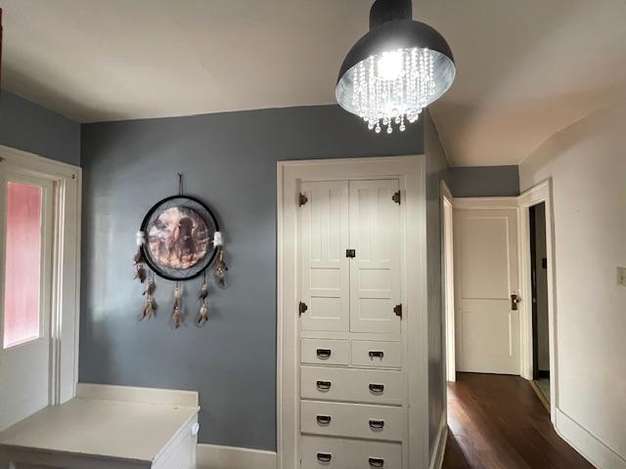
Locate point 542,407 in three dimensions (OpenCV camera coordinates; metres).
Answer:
(2.11, 1.60, 2.84)

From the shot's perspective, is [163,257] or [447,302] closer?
[163,257]

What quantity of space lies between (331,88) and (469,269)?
2788 millimetres

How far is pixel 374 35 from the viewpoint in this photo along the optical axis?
0.82 meters

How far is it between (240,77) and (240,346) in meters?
1.64

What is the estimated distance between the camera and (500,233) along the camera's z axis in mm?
3529

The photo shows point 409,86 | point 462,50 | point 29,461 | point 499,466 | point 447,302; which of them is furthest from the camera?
point 447,302

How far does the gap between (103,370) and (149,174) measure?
56.7 inches

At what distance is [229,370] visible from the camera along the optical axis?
205cm

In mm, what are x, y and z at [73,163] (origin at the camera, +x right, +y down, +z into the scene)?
(-1735, -514, 2240)

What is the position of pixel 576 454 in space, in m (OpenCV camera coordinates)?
(1.91, 1.59, 2.23)

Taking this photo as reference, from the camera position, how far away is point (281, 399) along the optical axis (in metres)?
1.96

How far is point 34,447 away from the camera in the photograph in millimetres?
1682

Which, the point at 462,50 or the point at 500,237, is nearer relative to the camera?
the point at 462,50

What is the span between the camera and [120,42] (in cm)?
141

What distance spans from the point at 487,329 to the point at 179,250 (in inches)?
134

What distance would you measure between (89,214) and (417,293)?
92.7 inches

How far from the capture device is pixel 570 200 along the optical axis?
7.72ft

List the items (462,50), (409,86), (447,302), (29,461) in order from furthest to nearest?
(447,302), (29,461), (462,50), (409,86)

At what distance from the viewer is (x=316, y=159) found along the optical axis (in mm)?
1984

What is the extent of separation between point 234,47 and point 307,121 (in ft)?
2.23

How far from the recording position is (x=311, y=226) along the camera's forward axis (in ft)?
6.51

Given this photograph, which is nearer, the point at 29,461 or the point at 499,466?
the point at 29,461
